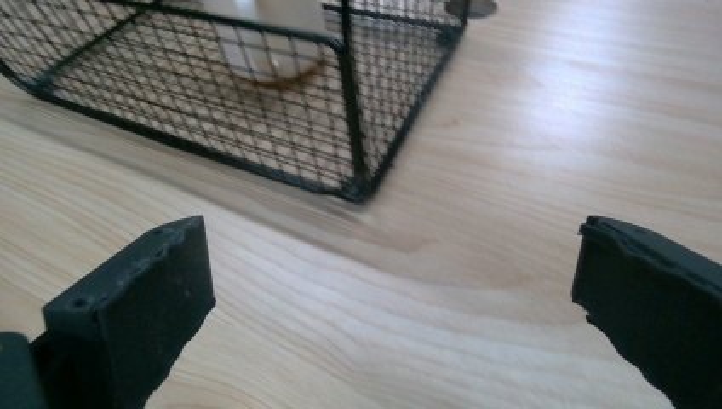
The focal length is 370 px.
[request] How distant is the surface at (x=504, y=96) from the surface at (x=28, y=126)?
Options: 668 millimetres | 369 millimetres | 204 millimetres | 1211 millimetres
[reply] 369 millimetres
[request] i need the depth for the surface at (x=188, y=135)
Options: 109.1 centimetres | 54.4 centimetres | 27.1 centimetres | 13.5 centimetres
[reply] 27.1 centimetres
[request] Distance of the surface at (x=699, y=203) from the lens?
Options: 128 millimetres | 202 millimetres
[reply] 202 millimetres
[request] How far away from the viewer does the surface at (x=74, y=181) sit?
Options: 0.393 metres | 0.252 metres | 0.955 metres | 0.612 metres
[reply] 0.252 metres
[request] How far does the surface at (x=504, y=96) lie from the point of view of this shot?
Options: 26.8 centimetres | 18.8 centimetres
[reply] 26.8 centimetres
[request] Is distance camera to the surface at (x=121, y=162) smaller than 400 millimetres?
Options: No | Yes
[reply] Yes
